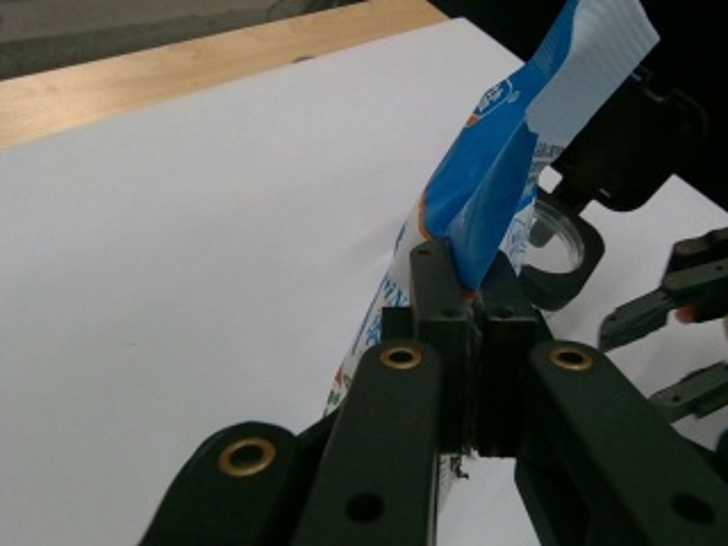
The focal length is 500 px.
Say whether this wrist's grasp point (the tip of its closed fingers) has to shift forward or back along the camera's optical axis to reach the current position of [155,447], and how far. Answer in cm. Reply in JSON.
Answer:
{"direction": "forward", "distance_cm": 13.3}

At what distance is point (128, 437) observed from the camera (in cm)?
24.2

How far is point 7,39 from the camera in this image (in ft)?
4.40

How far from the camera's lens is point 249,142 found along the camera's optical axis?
381mm

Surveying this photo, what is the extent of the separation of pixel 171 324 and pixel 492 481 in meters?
0.20

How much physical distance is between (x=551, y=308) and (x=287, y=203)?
0.19 meters

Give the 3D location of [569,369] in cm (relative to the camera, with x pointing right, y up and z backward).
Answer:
(3.0, -1.4, -6.9)

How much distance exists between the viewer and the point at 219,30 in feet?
5.23

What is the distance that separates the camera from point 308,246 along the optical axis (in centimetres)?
33.6

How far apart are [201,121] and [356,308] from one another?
0.631 ft

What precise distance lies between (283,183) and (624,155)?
22.9 cm

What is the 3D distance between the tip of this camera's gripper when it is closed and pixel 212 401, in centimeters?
19.0

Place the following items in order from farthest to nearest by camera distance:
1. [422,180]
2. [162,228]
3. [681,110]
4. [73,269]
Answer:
[422,180] > [162,228] > [73,269] > [681,110]

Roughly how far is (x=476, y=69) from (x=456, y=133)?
0.13m

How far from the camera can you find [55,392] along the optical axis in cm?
24.7

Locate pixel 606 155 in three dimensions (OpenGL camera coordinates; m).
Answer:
(0.145, 0.070, -0.284)

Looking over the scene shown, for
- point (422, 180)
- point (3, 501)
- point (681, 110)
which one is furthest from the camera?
point (422, 180)

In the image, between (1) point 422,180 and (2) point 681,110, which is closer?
(2) point 681,110

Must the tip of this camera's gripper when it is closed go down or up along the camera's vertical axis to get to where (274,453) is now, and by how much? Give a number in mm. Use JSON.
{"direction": "down", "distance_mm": 20}

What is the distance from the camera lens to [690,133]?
254 mm

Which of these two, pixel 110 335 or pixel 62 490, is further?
pixel 110 335

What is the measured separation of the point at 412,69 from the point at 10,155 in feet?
1.15

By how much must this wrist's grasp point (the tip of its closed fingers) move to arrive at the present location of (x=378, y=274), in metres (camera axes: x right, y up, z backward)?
(-0.009, 0.001, -0.226)

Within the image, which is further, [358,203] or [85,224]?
[358,203]

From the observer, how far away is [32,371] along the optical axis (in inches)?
9.86

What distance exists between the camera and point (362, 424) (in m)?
0.06

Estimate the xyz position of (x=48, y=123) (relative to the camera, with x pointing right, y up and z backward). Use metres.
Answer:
(-0.226, 0.107, -0.373)
